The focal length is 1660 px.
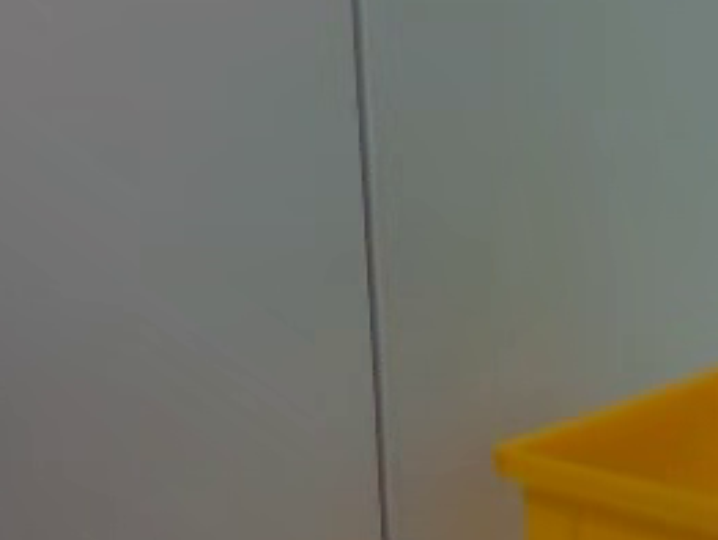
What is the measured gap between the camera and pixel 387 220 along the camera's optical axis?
1.992ft

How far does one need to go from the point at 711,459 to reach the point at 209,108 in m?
0.25

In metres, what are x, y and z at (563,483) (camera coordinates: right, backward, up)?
(0.069, -0.559, -0.072)

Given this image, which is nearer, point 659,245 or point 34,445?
point 34,445

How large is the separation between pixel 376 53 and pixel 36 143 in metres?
0.15

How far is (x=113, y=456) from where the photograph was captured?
0.52 metres

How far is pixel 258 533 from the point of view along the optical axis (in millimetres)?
572

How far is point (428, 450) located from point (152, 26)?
0.21 meters

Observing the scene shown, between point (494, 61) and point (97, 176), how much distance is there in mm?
196

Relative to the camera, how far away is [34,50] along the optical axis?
489 millimetres

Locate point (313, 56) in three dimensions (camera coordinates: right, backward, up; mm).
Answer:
(-15, -572, 73)

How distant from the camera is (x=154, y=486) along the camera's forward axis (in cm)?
53.7

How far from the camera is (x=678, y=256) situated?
29.79 inches

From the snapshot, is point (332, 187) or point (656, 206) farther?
point (656, 206)

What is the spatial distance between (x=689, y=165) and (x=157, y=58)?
317mm

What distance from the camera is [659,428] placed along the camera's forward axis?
0.63 meters

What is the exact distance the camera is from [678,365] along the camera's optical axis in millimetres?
765

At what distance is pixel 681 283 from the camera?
76.1cm

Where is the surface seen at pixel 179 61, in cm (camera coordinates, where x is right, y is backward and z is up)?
(-5.6, -52.9, 6.6)

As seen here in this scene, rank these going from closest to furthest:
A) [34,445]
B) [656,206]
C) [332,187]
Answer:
[34,445]
[332,187]
[656,206]

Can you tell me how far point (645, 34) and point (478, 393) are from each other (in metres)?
0.18

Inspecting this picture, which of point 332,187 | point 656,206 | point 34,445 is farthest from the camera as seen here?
point 656,206
